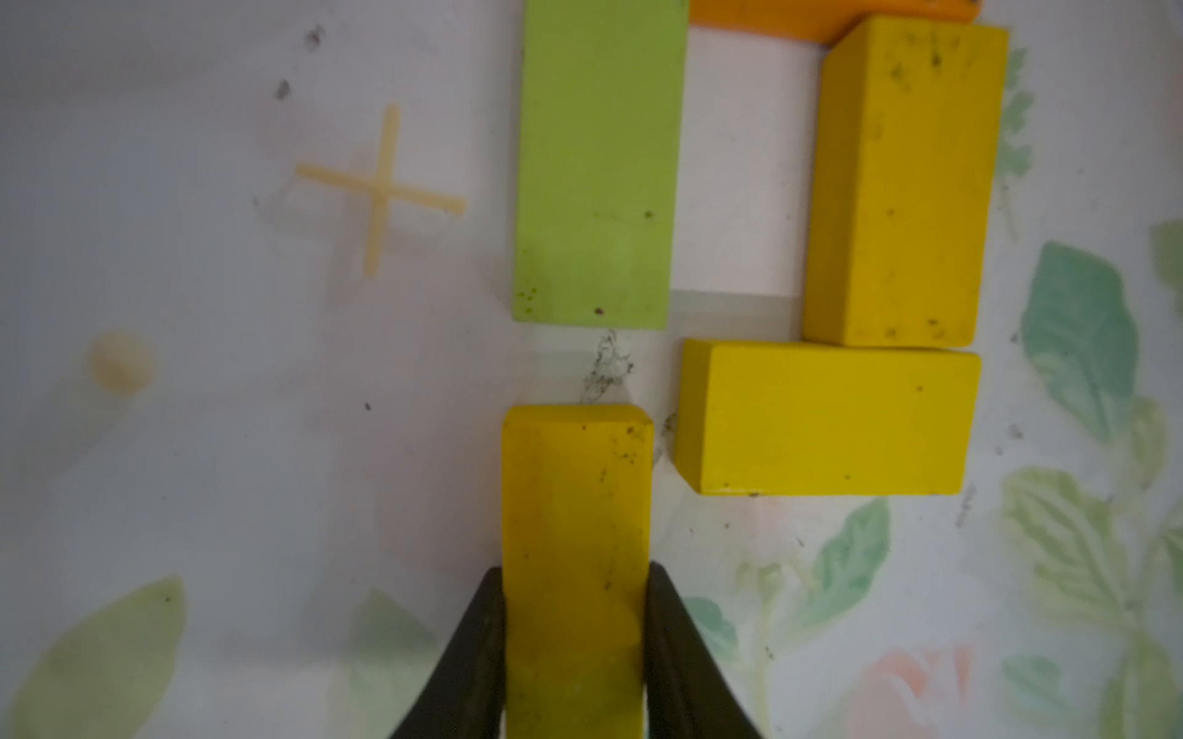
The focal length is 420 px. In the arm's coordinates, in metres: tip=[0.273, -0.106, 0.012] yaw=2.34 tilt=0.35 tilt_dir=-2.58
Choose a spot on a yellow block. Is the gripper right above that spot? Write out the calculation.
Yellow block: at (577, 512)
Spot straight below the gripper: (579, 592)
Gap right in the picture ≈ -0.001 m
Gap up in the picture ≈ 0.025 m
Picture right, in the arm's axes = (cos(yaw), sin(yaw)) = (cos(2.34), sin(2.34)) = (-0.696, 0.718)
Picture up, in the arm's axes = (-sin(yaw), cos(yaw)) = (-0.718, -0.696)
Move = gap right × picture right + gap up × picture up = -0.001 × (-0.696, 0.718) + 0.025 × (-0.718, -0.696) = (-0.017, -0.018) m
New position = tip + move = (0.273, -0.106) + (-0.017, -0.018) = (0.256, -0.124) m
Distance to move = √((-0.017)² + (-0.018)²) = 0.025 m
Lined up (within 0.02 m)? 0.025 ≥ 0.02, so no
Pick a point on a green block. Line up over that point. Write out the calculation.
Green block: at (596, 161)
Spot straight below the gripper: (579, 592)
Gap right in the picture ≈ 0.002 m
Gap up in the picture ≈ 0.086 m
Picture right, in the arm's axes = (cos(yaw), sin(yaw)) = (cos(2.34), sin(2.34)) = (-0.696, 0.718)
Picture up, in the arm's axes = (-sin(yaw), cos(yaw)) = (-0.718, -0.696)
Move = gap right × picture right + gap up × picture up = 0.002 × (-0.696, 0.718) + 0.086 × (-0.718, -0.696) = (-0.063, -0.058) m
New position = tip + move = (0.273, -0.106) + (-0.063, -0.058) = (0.210, -0.164) m
Distance to move = √((-0.063)² + (-0.058)²) = 0.086 m
Lined up before moving (within 0.02 m)? 0.086 ≥ 0.02, so no
